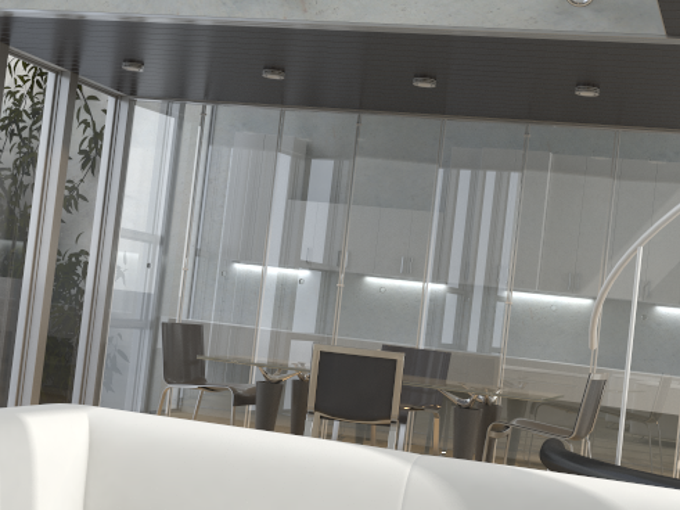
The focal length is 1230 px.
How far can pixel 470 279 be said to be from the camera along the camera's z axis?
9.23 m

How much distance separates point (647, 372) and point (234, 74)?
3.63 meters

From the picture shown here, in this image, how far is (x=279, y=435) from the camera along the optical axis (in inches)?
151

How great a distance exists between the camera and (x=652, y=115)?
8.36 meters

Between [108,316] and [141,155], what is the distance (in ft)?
4.44

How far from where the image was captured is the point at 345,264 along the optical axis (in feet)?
31.3

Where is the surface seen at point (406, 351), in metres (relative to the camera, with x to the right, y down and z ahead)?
(0.48, 0.69, 8.77)

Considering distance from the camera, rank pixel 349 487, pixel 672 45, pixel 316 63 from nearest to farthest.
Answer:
pixel 349 487, pixel 672 45, pixel 316 63

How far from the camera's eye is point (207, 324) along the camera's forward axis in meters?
9.89

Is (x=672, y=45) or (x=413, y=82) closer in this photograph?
(x=672, y=45)

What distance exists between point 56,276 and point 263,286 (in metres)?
1.61

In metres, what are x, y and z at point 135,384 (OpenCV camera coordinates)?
(-1.66, 1.05, 10.06)

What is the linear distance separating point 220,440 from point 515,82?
456 cm

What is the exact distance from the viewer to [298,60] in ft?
26.0

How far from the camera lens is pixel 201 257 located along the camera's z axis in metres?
9.94

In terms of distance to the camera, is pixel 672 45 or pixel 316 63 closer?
pixel 672 45

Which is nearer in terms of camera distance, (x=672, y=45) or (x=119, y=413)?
(x=119, y=413)

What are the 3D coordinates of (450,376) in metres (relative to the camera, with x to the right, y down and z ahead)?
(0.84, 0.91, 9.22)

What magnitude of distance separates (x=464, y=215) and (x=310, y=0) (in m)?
2.91

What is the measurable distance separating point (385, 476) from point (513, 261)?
5650mm

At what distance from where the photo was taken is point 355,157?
9578mm

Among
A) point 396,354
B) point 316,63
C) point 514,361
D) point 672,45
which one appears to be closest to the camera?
point 672,45

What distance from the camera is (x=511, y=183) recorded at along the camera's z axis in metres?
9.17
